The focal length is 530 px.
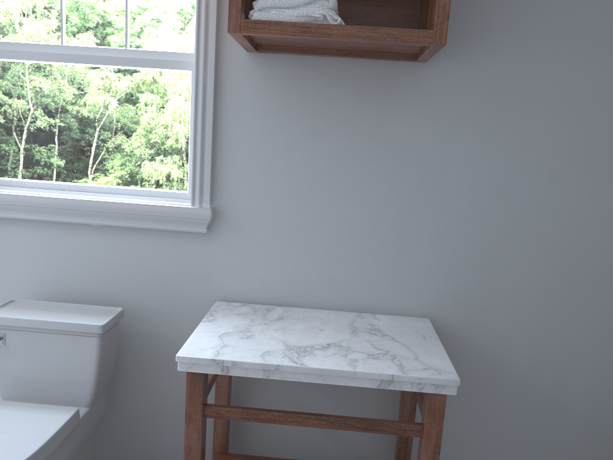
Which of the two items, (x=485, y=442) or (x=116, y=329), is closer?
(x=116, y=329)

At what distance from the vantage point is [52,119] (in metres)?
13.1

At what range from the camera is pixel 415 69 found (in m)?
1.91

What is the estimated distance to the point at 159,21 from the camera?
45.4 ft

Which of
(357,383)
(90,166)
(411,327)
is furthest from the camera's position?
(90,166)

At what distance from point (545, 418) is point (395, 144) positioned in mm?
1236

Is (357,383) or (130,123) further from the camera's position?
(130,123)

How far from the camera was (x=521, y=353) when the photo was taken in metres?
2.06

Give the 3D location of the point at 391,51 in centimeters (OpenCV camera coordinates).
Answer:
(29, -62, 183)

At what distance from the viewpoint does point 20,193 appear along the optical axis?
2054mm

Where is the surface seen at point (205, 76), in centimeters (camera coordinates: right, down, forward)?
(-37, -56, 194)

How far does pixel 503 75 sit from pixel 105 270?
5.48 ft

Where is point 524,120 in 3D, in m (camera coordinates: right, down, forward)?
(0.79, -0.39, 1.92)

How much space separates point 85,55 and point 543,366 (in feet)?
6.96

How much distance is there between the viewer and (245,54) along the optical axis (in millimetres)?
1934

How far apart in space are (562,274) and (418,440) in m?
0.87

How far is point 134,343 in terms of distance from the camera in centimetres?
214

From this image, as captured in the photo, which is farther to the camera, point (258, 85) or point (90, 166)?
point (90, 166)

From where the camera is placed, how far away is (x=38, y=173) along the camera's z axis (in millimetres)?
13020

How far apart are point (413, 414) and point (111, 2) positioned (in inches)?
562

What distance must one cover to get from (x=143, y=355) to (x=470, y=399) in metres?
1.32

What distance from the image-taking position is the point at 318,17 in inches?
61.7

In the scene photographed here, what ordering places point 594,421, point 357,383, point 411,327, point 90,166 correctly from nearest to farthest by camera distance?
point 357,383, point 411,327, point 594,421, point 90,166
